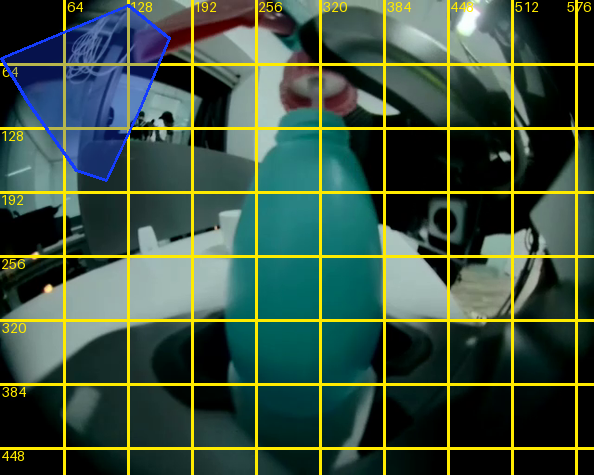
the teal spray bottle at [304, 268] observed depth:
2 inches
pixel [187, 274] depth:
7 inches
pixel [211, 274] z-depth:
7 inches
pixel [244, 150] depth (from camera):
30 inches
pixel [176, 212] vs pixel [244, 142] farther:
pixel [244, 142]
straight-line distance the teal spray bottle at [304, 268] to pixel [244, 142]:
39 inches
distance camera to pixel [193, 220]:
13 inches
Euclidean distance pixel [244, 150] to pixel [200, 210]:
25 inches
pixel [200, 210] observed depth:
14 inches
